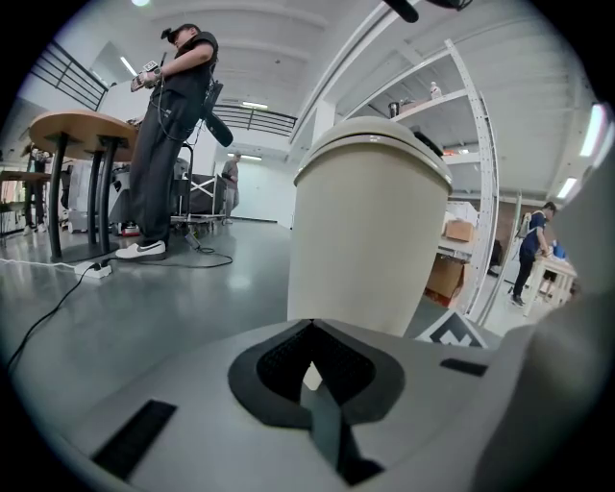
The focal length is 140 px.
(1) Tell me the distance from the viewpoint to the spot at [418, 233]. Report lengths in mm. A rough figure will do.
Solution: 129mm
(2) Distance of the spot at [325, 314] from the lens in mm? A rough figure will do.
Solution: 166mm
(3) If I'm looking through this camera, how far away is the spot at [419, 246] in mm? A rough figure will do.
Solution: 133mm
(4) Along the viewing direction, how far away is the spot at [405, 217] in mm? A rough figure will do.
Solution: 123mm
